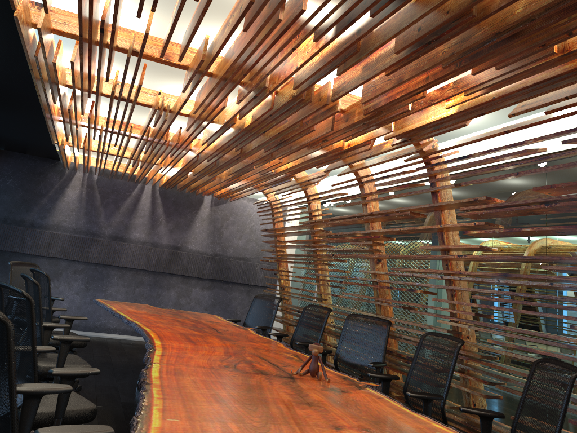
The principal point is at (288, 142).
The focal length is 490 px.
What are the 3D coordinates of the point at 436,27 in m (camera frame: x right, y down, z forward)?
(0.81, -0.63, 2.71)

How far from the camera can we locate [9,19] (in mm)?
3657

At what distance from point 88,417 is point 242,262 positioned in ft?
24.6

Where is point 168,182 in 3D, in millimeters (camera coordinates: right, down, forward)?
(-2250, 752, 9288)

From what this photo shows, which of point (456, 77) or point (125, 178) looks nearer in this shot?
point (456, 77)

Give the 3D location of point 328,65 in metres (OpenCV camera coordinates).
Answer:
(0.28, -0.55, 3.50)

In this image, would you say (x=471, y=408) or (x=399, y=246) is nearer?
(x=471, y=408)

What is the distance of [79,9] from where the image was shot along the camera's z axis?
3087 millimetres

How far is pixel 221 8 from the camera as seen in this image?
4.11m

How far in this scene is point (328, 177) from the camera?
9.87 metres

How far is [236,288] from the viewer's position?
10.3 metres

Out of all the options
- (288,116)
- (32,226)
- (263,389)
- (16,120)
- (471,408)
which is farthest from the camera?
(32,226)

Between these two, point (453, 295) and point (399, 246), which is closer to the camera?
point (453, 295)

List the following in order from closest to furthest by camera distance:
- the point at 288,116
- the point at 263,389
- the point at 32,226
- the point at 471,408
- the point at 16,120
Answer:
the point at 263,389
the point at 471,408
the point at 288,116
the point at 16,120
the point at 32,226

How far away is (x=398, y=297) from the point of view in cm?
700

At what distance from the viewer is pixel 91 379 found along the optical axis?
19.8ft

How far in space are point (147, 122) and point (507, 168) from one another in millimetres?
3646

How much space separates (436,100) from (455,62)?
68 cm

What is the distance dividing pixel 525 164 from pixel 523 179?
1.74 meters

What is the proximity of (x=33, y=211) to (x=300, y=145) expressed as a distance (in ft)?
20.5

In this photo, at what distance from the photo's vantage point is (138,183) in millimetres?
9854

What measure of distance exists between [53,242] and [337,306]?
5635mm

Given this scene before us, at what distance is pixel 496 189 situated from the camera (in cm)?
572
